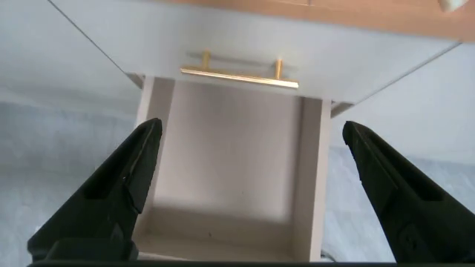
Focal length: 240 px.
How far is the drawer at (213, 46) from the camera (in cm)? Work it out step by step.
Actual size: about 43.2 cm
Endpoints: (81, 29), (406, 71)
Size in pixels = sqrt((406 - 81)^2 + (71 - 29)^2) = 328 px
Distance = focal length * actual size / size in pixels = 240 * 43.2 / 328 = 31.6 cm
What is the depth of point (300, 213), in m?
0.520
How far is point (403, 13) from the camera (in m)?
0.216
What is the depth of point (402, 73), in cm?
33.6
